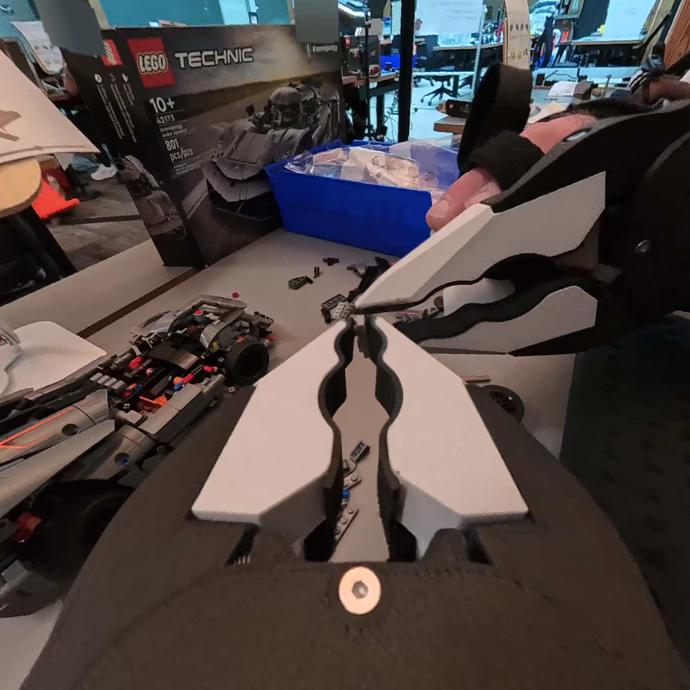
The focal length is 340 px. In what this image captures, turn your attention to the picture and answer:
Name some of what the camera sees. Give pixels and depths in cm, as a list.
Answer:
- table [299, 258]: 52.8 cm
- blue bin [352, 210]: 49.5 cm
- dark set box [221, 127]: 47.4 cm

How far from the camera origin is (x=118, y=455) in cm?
23.0

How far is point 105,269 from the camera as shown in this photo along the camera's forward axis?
548 millimetres

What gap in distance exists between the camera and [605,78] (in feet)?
6.117

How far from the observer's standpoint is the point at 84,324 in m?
0.437

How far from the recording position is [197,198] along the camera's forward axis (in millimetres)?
481

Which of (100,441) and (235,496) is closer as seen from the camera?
(235,496)

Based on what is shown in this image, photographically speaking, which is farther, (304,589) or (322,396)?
(322,396)

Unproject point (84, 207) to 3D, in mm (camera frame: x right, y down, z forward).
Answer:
(-2226, -1172, 3086)

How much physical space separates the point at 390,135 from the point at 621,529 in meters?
4.183

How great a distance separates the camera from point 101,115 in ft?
1.345

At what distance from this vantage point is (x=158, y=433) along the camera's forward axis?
24.3 cm

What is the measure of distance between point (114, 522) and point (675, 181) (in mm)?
191

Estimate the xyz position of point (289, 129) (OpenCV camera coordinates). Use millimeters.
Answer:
(-87, -346, 565)

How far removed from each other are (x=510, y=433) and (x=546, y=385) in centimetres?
27.2

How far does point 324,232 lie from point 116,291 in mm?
312

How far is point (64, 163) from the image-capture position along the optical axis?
3245 mm

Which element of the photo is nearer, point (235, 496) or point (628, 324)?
point (235, 496)
